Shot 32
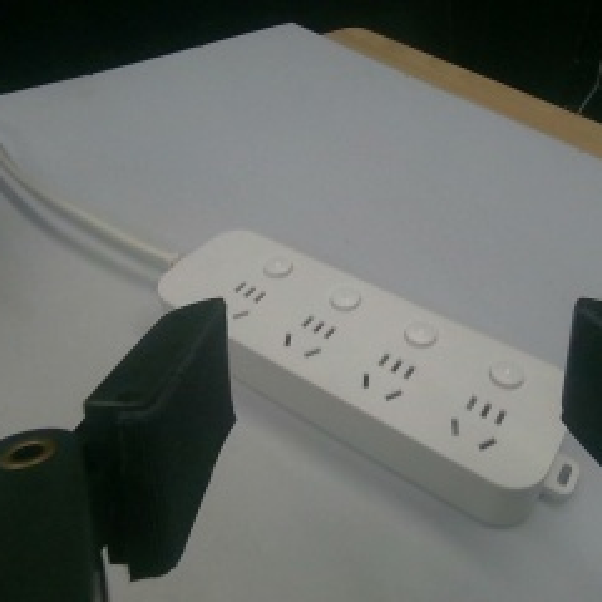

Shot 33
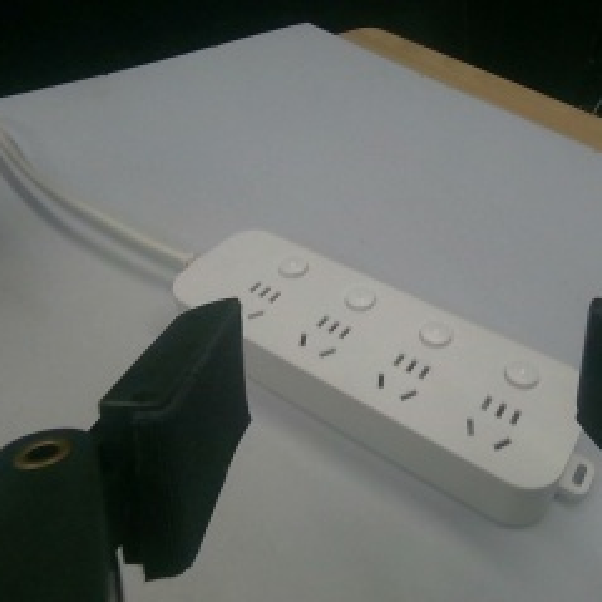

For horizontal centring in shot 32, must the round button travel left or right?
left
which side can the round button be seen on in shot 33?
right
